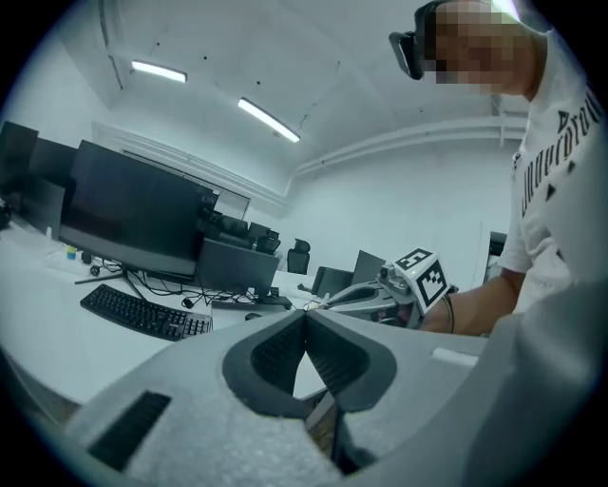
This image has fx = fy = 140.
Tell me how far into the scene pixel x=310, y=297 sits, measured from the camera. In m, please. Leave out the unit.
1.0
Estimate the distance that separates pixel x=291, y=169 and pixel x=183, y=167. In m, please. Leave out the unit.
2.7
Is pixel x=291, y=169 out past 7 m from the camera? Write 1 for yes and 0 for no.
0
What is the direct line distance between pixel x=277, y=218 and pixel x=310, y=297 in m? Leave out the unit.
3.3
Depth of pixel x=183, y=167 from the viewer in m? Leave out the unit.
2.5
